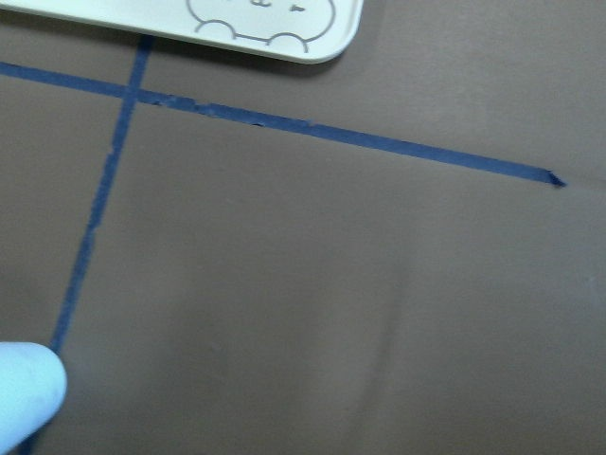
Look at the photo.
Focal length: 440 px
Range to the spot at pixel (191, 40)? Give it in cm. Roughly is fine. approximately 32 cm
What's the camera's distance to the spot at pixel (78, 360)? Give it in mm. approximately 303 mm
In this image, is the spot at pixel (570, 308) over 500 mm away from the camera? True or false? false
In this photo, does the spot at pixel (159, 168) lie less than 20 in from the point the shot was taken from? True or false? true
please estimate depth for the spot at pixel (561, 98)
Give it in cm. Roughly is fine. approximately 32 cm
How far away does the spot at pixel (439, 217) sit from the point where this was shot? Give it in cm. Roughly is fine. approximately 31 cm
